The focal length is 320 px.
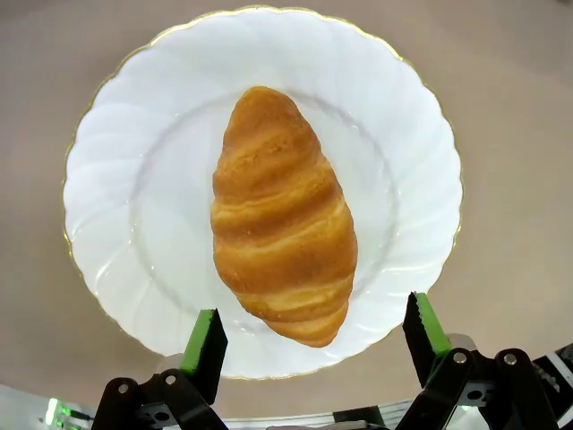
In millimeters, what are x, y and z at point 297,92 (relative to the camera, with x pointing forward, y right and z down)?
(141, 5, -58)

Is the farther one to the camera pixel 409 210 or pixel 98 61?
pixel 409 210

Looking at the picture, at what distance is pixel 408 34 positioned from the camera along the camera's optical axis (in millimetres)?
141

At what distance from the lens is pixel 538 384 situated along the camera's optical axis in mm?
69

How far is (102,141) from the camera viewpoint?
135 millimetres

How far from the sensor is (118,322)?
0.181 m

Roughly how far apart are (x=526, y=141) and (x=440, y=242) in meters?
0.098

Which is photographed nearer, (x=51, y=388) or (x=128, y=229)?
(x=128, y=229)

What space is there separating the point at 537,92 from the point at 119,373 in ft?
1.249

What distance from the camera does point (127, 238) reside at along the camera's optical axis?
0.531 feet

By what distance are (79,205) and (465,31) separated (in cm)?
23.1

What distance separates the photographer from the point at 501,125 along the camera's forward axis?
17.0 cm

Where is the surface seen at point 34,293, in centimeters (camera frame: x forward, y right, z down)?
(18.0, -18.2, 5.3)

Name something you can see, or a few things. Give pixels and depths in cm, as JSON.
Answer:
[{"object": "plate", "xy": [116, 178], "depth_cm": 14.6}, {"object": "bread", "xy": [281, 216], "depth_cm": 13.3}]

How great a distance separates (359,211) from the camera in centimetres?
17.5

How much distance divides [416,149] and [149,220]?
0.145m

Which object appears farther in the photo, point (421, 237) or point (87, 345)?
point (87, 345)

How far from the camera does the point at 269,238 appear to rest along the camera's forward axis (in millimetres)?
134
